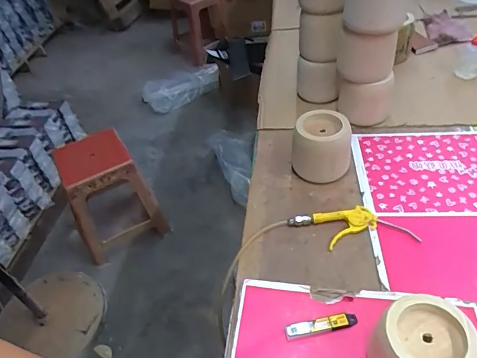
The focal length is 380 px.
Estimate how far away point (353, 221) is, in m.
0.80
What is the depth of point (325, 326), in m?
0.67
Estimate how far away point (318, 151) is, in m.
0.86
